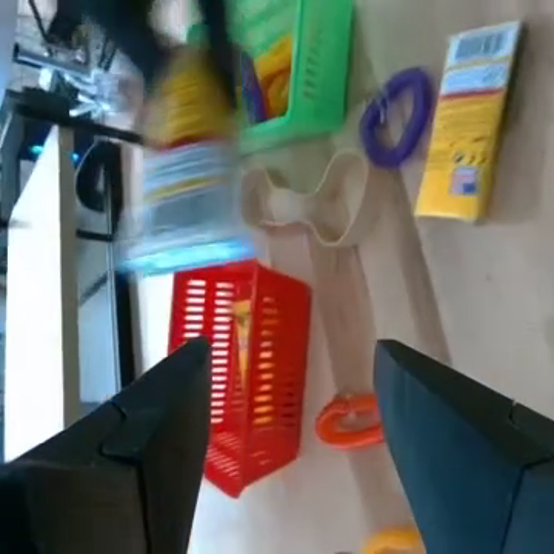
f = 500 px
**Question:** Give the lateral move that would center the gripper on the green basket near (314, 114).
**Answer:** 0.033 m to the right

**Question:** Along the approach direction, how far is the red basket near (257, 390) past the fingertips?
**Answer:** 0.177 m

**Question:** Tell me how to nudge the arm so it's aiming right at the red basket near (257, 390).
**Answer:** 0.003 m to the left, 0.118 m down

**Question:** Need the left-right offset of the small yellow rectangular box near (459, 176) wrt the fingertips.
**Answer:** 0.095 m to the right

**Question:** Need depth of the small yellow rectangular box from the camera.
**Answer:** 0.244 m

**Question:** how much further does the gripper need to advance to be level with the green basket near (314, 114)
**Answer:** 0.233 m

**Question:** For pointing straight at the small yellow rectangular box, is the needed shift up or down in the camera frame?
**Answer:** Up

**Question:** Which way, up or down in the wrist camera picture, should the jaws move so they point straight at the green basket near (314, 114)?
**Answer:** Up

